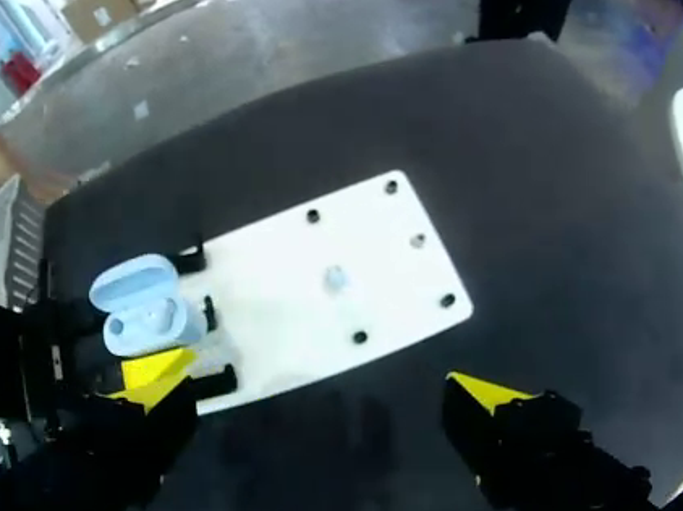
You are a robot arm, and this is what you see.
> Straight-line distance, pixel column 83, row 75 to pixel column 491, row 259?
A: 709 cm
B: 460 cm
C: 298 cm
C
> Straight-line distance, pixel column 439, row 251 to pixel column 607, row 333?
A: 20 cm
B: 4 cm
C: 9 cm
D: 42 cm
A
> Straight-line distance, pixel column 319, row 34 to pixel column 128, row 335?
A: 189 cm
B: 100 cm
A
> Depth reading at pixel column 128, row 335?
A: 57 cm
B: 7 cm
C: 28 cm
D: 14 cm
D
